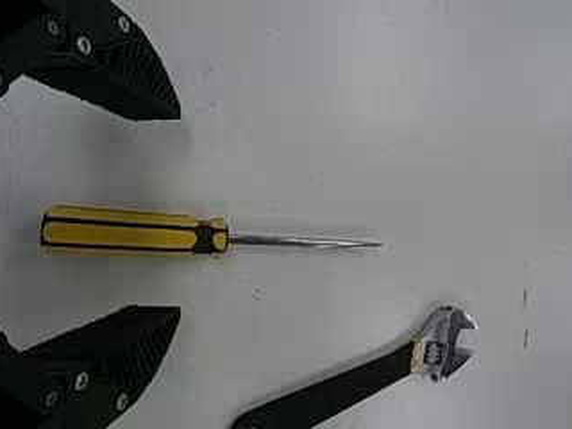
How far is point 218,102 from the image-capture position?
0.21 m

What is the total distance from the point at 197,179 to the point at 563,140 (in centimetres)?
34.6

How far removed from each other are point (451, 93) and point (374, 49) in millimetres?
76

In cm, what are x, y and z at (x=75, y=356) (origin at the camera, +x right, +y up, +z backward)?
(-6.6, -4.5, -12.7)

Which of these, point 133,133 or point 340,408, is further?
point 340,408

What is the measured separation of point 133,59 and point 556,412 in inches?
17.85

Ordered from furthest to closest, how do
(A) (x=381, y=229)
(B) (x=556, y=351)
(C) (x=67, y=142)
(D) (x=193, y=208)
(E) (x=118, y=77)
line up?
(B) (x=556, y=351)
(A) (x=381, y=229)
(D) (x=193, y=208)
(C) (x=67, y=142)
(E) (x=118, y=77)

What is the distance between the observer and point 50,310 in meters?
0.18

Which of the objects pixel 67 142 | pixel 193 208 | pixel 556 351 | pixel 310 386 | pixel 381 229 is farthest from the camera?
pixel 556 351

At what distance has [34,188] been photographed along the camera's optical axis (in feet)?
0.58

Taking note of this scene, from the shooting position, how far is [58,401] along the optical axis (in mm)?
113

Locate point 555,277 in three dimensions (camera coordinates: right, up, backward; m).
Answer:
(0.256, -0.060, -0.347)

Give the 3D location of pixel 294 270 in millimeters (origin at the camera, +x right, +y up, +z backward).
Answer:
(5, -33, -232)

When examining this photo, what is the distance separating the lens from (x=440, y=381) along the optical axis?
28.6cm

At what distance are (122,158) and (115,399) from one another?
0.11 meters

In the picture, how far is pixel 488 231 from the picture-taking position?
305 mm

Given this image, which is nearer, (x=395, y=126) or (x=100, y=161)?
(x=100, y=161)

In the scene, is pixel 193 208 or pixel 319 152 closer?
pixel 193 208

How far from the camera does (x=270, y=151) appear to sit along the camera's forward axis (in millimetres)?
224

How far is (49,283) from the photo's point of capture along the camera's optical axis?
18.1 cm

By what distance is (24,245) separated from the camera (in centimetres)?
17.7

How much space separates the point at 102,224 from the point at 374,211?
161mm

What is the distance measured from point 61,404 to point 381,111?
0.23 meters
